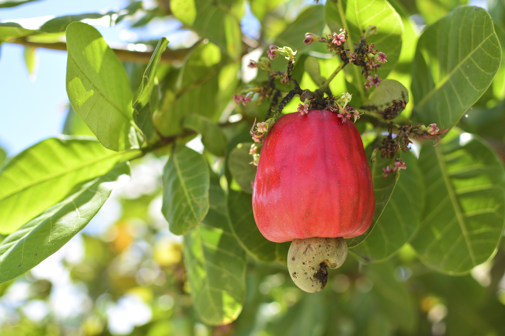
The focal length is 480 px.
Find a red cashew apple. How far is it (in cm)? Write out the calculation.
Location: (313, 191)
Opposite edges: (313, 110), (313, 291)
Apparent size = 291 − 110 = 181 px
Actual size ≈ 9.3 cm
Depth = focal length × actual size / apparent size = 480 × 9.3 / 181 = 24.7 cm
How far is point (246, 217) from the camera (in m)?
0.336
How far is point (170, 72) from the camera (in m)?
0.478
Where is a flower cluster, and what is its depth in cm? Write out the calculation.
Location: (357, 56)
Opposite edges: (307, 32), (378, 66)
Apparent size = √((378 − 307)² + (66 − 32)²) = 79 px
Actual size ≈ 4.3 cm
Depth = focal length × actual size / apparent size = 480 × 4.3 / 79 = 26.1 cm
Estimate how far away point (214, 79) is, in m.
0.446
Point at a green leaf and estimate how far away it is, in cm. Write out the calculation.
Location: (215, 264)
Opposite edges: (211, 175), (218, 324)
Apparent size = √((218 − 211)² + (324 − 175)²) = 149 px
Actual size ≈ 11.0 cm
Depth = focal length × actual size / apparent size = 480 × 11.0 / 149 = 35.4 cm
